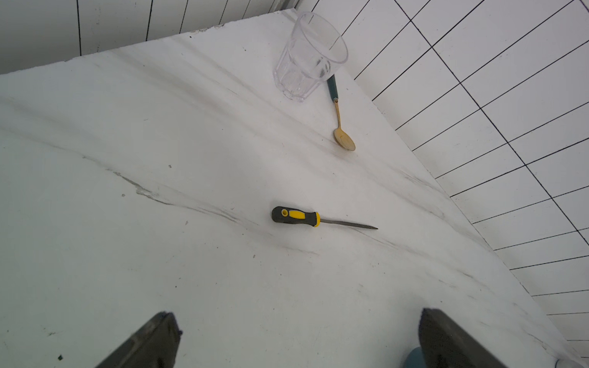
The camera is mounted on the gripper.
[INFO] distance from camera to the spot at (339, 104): 459 millimetres
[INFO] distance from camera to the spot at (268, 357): 232 millimetres
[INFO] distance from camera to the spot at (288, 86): 368 millimetres
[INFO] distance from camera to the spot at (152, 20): 309 millimetres
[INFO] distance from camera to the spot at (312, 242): 307 millimetres
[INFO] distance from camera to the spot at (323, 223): 327 millimetres
